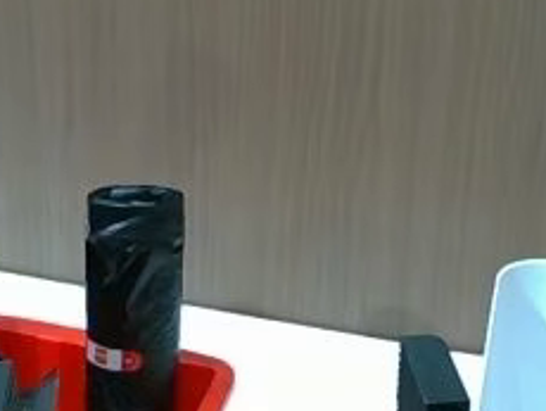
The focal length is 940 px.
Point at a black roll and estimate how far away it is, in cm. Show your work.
Position in the image: (136, 226)
Endpoints: (89, 355), (177, 358)
Apparent span = sqrt((177 - 89)^2 + (358 - 355)^2) = 88 px
True span ≈ 4.1 cm
Depth = focal length * true span / apparent span = 940 * 4.1 / 88 = 43.8 cm
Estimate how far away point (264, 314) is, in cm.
64.2
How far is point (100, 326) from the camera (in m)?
0.430
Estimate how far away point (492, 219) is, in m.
0.572
